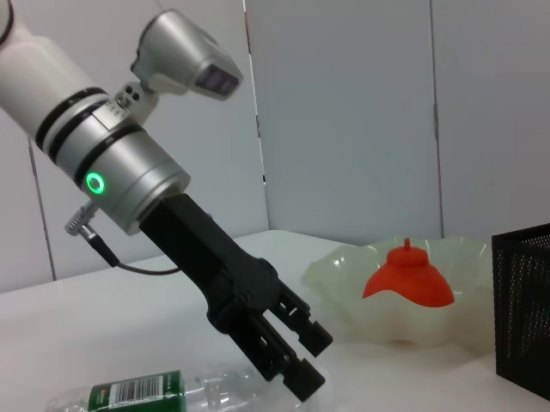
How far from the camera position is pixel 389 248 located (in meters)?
0.61

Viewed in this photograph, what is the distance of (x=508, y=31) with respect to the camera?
0.60 m

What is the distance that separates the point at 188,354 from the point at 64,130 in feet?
0.80

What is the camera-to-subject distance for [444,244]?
0.59m

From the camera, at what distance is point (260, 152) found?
1021 mm

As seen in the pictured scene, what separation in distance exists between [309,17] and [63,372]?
2.092 feet

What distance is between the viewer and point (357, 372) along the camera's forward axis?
42.8 centimetres

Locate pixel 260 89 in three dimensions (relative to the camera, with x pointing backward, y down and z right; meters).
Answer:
(-0.985, -0.223, -0.038)

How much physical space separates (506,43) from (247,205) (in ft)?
1.82

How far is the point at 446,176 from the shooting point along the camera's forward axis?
2.325 feet

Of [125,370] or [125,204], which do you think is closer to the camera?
[125,204]

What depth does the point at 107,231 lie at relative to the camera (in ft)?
2.85

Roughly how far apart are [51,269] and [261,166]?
1.377 feet

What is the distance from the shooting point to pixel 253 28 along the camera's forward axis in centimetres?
96.6

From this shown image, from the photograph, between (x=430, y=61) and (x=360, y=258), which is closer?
(x=360, y=258)

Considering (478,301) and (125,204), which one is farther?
(478,301)

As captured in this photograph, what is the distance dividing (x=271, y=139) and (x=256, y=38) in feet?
0.61

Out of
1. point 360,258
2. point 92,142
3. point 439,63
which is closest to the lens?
point 92,142

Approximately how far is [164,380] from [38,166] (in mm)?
524

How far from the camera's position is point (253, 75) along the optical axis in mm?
992

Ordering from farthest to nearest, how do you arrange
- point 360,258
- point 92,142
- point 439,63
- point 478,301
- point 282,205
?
1. point 282,205
2. point 439,63
3. point 360,258
4. point 478,301
5. point 92,142

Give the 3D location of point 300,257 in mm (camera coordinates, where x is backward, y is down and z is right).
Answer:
(-814, 78, 30)

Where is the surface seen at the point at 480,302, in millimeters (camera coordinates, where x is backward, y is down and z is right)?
(-428, 78, 163)
